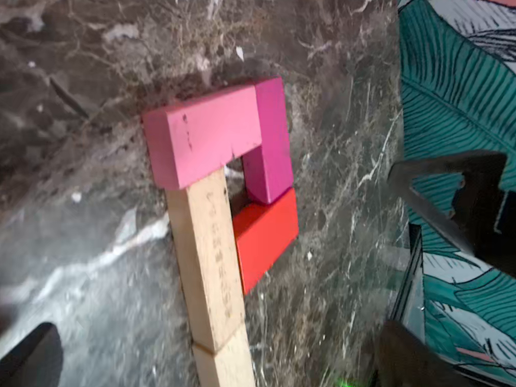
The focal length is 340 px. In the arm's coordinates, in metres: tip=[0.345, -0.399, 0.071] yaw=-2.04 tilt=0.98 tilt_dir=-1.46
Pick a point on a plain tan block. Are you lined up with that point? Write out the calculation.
Plain tan block: at (226, 373)
Where the gripper would land if lowered vertically: (109, 291)
Error right in the image ≈ 0.054 m
Error up in the image ≈ -0.049 m
Image right, in the arm's axes = (cos(yaw), sin(yaw)) = (cos(-2.04), sin(-2.04)) = (-0.452, -0.892)
Image up, in the arm's axes = (-sin(yaw), cos(yaw)) = (0.892, -0.452)
Move = error right × image right + error up × image up = 0.054 × (-0.452, -0.892) + (-0.049) × (0.892, -0.452) = (-0.068, -0.026) m
Goal = tip + move = (0.345, -0.399) + (-0.068, -0.026) = (0.277, -0.425) m
Distance to move = √((-0.068)² + (-0.026)²) = 0.073 m
Lined up (within 0.02 m)? 0.073 ≥ 0.02, so no
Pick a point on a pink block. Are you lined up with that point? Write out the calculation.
Pink block: at (202, 131)
Where the gripper would land if lowered vertically: (109, 291)
Error right in the image ≈ 0.032 m
Error up in the image ≈ 0.057 m
Image right, in the arm's axes = (cos(yaw), sin(yaw)) = (cos(-2.04), sin(-2.04)) = (-0.452, -0.892)
Image up, in the arm's axes = (-sin(yaw), cos(yaw)) = (0.892, -0.452)
Move = error right × image right + error up × image up = 0.032 × (-0.452, -0.892) + 0.057 × (0.892, -0.452) = (0.036, -0.054) m
Goal = tip + move = (0.345, -0.399) + (0.036, -0.054) = (0.381, -0.453) m
Distance to move = √(0.036² + (-0.054)²) = 0.065 m
Lined up (within 0.02 m)? 0.065 ≥ 0.02, so no
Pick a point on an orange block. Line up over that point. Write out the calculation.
Orange block: at (266, 224)
Where the gripper would land if lowered vertically: (109, 291)
Error right in the image ≈ 0.084 m
Error up in the image ≈ 0.011 m
Image right, in the arm's axes = (cos(yaw), sin(yaw)) = (cos(-2.04), sin(-2.04)) = (-0.452, -0.892)
Image up, in the arm's axes = (-sin(yaw), cos(yaw)) = (0.892, -0.452)
Move = error right × image right + error up × image up = 0.084 × (-0.452, -0.892) + 0.011 × (0.892, -0.452) = (-0.028, -0.080) m
Goal = tip + move = (0.345, -0.399) + (-0.028, -0.080) = (0.317, -0.479) m
Distance to move = √((-0.028)² + (-0.080)²) = 0.085 m
Already lined up (within 0.02 m)? 0.085 ≥ 0.02, so no
